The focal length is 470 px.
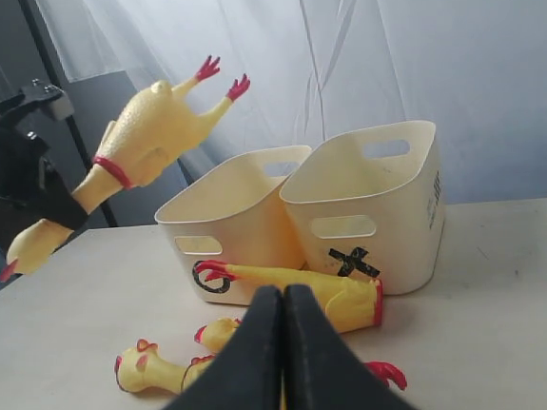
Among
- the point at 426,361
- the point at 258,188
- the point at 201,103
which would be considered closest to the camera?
the point at 426,361

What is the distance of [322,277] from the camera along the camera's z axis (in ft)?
1.734

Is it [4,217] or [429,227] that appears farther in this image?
[4,217]

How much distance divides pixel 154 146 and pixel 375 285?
0.285 metres

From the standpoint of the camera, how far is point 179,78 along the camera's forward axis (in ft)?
3.430

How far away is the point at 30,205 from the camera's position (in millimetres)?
439

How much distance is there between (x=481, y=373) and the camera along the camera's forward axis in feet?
1.410

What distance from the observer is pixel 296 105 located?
3.009 ft

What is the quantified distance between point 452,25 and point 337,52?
195 millimetres

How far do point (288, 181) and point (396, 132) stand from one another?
0.203 m

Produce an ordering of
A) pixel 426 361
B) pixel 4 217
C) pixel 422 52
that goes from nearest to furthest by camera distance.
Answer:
1. pixel 426 361
2. pixel 422 52
3. pixel 4 217

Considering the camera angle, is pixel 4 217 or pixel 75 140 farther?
pixel 4 217

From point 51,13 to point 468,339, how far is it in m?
1.165

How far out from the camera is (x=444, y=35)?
72.7cm

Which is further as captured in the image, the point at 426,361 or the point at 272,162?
the point at 272,162

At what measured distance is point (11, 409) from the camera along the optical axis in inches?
24.05

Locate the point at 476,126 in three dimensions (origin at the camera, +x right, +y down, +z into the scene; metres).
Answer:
(0.336, -0.131, 0.773)

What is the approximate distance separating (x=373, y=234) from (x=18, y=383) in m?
0.523

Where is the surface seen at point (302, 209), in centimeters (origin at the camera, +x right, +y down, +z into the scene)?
(3.4, 0.6, 54.8)

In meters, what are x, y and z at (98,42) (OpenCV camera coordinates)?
(-0.418, -0.389, 1.129)

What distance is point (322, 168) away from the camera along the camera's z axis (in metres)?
0.707

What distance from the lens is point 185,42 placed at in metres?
0.986

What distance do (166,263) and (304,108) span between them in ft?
1.284
